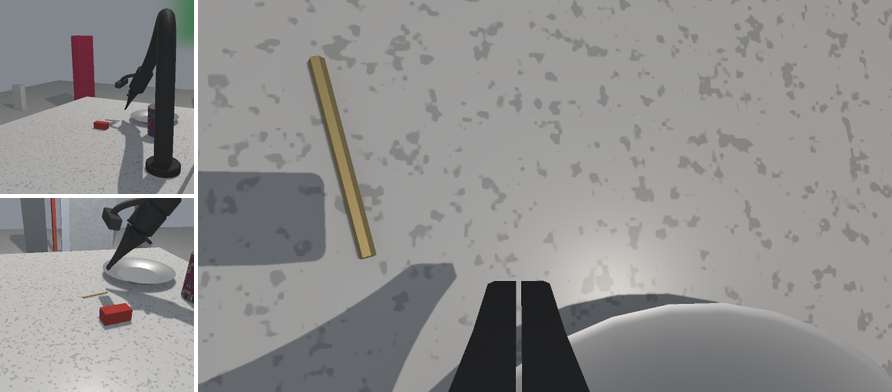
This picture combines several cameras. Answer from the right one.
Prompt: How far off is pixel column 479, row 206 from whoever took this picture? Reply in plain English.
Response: Maybe 15.1 cm.

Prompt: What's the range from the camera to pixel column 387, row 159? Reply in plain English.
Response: Maybe 14.7 cm.

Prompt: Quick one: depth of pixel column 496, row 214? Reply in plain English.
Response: The depth is 15.2 cm.

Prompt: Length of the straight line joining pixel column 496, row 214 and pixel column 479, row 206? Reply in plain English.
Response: Roughly 0.6 cm in a straight line.

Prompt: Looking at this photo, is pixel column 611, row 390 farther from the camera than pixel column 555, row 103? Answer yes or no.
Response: No.

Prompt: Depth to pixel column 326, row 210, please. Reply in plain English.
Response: The camera is 14.1 cm from pixel column 326, row 210.

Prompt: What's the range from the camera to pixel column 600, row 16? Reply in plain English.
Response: About 17.0 cm.

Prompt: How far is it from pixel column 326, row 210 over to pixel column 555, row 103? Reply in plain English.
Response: Somewhere around 8.0 cm.

